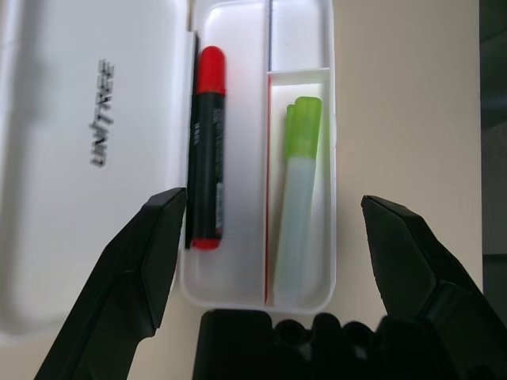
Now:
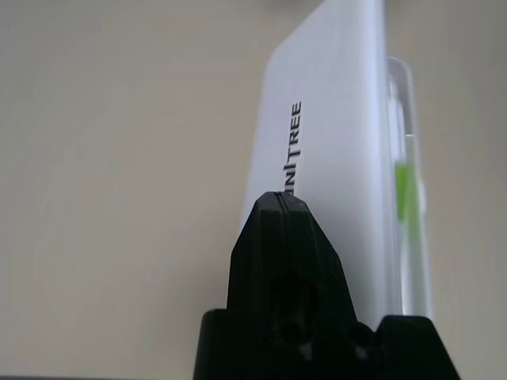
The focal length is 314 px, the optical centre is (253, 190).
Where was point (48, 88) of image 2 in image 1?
out of view
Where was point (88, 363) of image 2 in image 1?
hidden
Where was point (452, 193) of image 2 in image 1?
[362, 125]
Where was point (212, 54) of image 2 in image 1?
out of view
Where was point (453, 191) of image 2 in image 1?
[363, 122]
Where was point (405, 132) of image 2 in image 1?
[324, 64]
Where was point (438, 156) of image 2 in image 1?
[353, 88]
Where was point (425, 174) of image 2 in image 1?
[340, 107]
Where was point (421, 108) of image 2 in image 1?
[341, 36]
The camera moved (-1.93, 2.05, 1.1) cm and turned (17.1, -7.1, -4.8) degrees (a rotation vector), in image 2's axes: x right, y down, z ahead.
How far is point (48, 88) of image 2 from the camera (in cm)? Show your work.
In image 1: out of view, so can't triangulate
Depth by eye ≈ 29.8 cm
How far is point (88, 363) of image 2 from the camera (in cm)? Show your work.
In image 1: hidden, so can't triangulate
Depth by eye ≈ 17.3 cm
